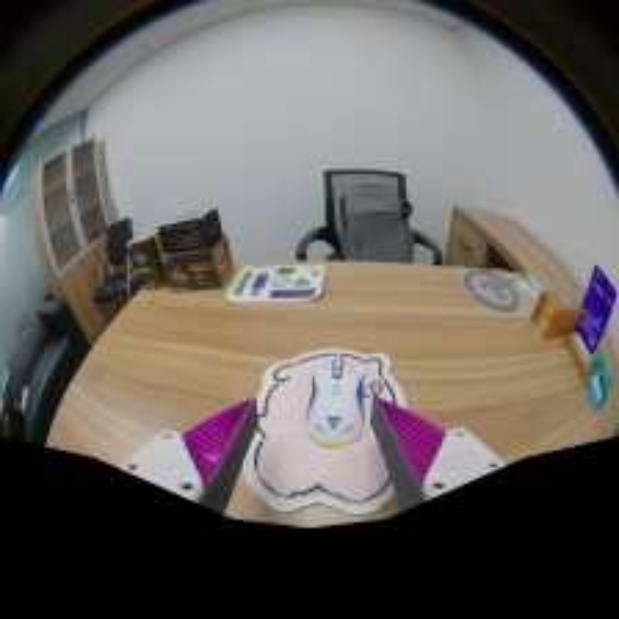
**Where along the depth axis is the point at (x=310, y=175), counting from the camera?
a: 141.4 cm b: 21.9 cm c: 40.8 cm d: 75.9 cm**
a

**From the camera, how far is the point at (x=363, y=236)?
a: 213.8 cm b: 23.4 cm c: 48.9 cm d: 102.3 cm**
d

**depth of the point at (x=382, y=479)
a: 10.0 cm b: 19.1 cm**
b

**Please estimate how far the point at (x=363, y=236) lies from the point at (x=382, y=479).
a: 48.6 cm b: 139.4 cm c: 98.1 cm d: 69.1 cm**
c

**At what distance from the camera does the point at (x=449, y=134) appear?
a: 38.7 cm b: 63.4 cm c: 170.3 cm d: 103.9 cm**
d

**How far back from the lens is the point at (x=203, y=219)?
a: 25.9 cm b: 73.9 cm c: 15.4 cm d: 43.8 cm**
d

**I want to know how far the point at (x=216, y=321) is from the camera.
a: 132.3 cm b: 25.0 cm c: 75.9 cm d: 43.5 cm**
d

